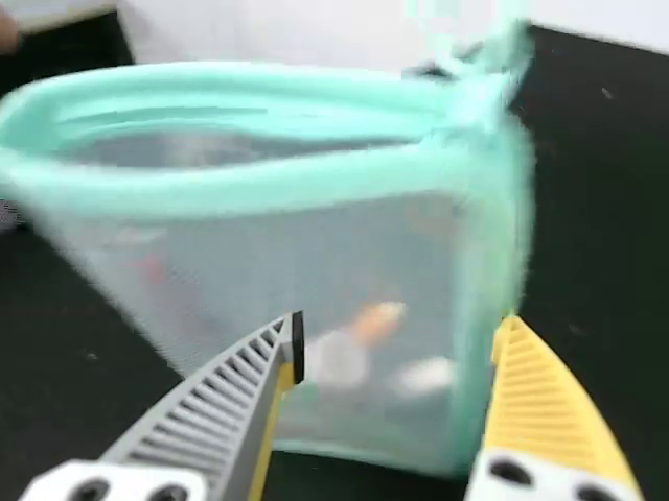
**How far does the spot at pixel <576, 299> lie from the point of view of this shot?
A. 12.8 inches
B. 25.8 inches
C. 3.1 inches
D. 6.3 inches**
A. 12.8 inches

**How far does the spot at pixel <157, 359> lie from the point of view of this shot?
A. 5.8 inches
B. 12.6 inches
C. 2.7 inches**
B. 12.6 inches

**How far does the spot at pixel <484, 481> lie from the point of view of this shot?
A. 1.6 inches
B. 2.8 inches
C. 8.8 inches
D. 5.0 inches**
B. 2.8 inches

